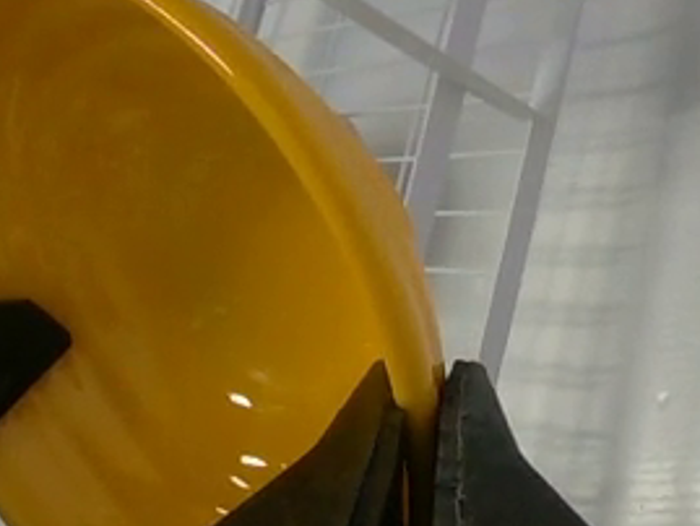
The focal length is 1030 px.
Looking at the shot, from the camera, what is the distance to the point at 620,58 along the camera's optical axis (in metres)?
0.457

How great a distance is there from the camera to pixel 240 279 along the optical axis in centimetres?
19.6

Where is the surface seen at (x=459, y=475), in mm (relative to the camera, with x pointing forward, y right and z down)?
(97, 10, 20)

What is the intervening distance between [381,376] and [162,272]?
8.3cm

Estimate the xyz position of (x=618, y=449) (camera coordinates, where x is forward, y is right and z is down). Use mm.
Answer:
(396, 106, 74)

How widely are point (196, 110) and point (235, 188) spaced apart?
1.6 centimetres

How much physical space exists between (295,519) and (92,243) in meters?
0.127

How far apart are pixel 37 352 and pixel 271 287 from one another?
50 mm

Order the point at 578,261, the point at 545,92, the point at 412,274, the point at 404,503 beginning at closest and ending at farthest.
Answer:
the point at 404,503 < the point at 412,274 < the point at 545,92 < the point at 578,261

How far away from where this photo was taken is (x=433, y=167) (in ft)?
1.214

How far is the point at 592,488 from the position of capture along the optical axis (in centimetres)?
40.0

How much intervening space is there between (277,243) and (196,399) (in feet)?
0.124

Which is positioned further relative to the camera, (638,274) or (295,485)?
(638,274)

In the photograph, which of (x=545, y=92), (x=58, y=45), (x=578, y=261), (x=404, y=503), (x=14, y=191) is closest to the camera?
(x=404, y=503)

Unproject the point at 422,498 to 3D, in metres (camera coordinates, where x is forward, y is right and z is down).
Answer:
(0.093, 0.007, 0.021)

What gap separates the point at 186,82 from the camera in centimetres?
17.7

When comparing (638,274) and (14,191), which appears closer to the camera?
(14,191)

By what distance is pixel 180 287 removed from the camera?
203 mm

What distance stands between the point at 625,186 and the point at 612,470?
4.80 inches

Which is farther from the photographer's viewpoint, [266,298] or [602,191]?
[602,191]

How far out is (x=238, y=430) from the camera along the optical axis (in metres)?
0.200

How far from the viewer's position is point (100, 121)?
0.620 ft

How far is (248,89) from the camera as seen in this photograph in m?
0.125
